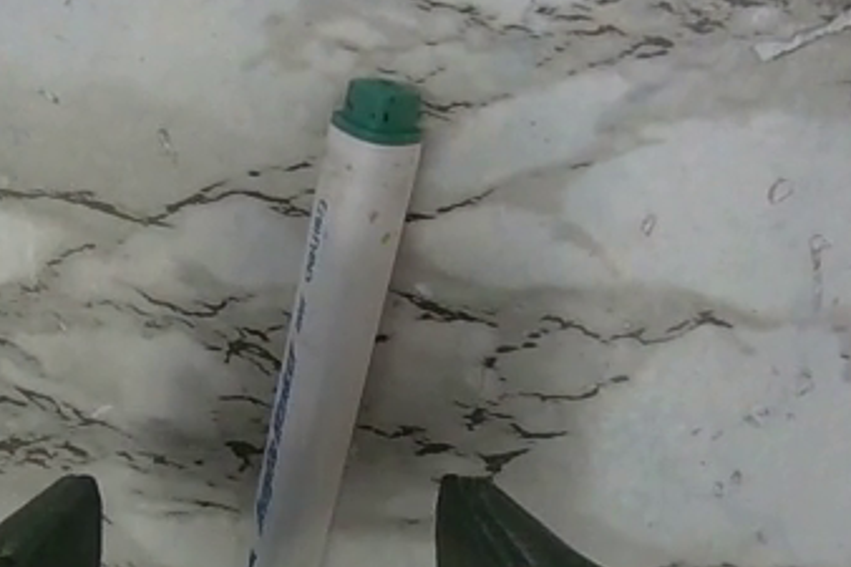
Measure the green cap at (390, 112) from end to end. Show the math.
True size: about 1.1 cm
Opposite edges: (341, 108), (419, 115)
Size in the image = sqrt((419 - 341)^2 + (115 - 108)^2) = 78 px
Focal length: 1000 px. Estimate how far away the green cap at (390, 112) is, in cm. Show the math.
Depth = focal length * true size / size in the image = 1000 * 1.1 / 78 = 14.1 cm
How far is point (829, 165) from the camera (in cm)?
13.9
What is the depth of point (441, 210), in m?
0.147
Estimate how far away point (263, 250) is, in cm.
15.2
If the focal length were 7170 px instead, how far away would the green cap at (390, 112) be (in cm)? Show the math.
Depth = focal length * true size / size in the image = 7170 * 1.1 / 78 = 101.1 cm
